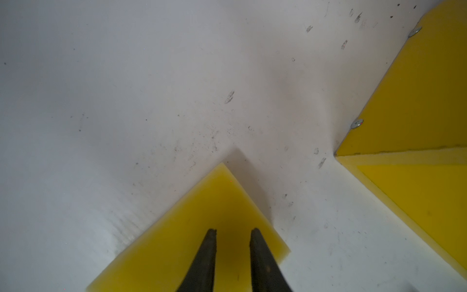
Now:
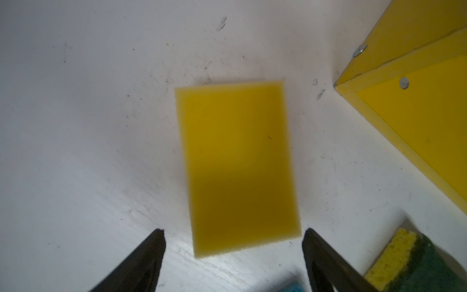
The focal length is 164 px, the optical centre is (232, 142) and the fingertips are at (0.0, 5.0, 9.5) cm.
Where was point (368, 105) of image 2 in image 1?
[368, 177]
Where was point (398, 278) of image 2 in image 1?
out of view
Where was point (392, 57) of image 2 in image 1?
[388, 148]
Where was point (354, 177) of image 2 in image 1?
[358, 248]
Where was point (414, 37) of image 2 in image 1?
[407, 134]
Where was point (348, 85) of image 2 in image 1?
[348, 158]
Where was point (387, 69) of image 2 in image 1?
[384, 158]
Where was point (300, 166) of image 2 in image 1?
[304, 236]
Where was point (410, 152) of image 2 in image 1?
[412, 224]
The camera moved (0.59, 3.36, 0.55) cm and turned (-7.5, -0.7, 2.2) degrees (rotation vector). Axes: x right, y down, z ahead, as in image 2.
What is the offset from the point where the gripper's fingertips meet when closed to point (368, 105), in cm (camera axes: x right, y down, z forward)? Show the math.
Match in image 1: (368, 177)
Lens distortion: small, but non-square pixels can throw off triangulation
Depth by eye: about 13.5 cm
Right of the camera: about 11.2 cm
Down from the camera: about -2.8 cm
From the fingertips = (right, down, depth) - fingertips = (11.2, -2.8, 13.5) - (0.0, 5.0, 9.5) = (11.2, -7.8, 4.0) cm
If I closed now, would that point be between the fingertips? no
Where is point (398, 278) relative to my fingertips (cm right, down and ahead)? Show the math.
Match in image 1: out of view, so can't triangulate
Depth by eye: about 13.1 cm
Right of the camera: about 13.3 cm
Down from the camera: about 10.2 cm
From the fingertips = (right, down, depth) - fingertips = (13.3, 10.2, 13.1) - (0.0, 5.0, 9.5) = (13.3, 5.2, 3.6) cm
If I closed now, would that point be between the fingertips? no
